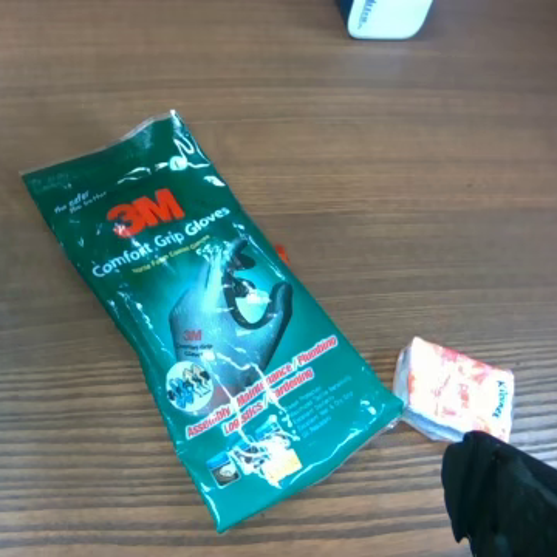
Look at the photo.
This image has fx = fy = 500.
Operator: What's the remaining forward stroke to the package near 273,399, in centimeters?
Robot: approx. 17.8 centimeters
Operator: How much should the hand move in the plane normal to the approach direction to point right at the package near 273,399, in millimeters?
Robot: right: 35 millimeters, down: 133 millimeters
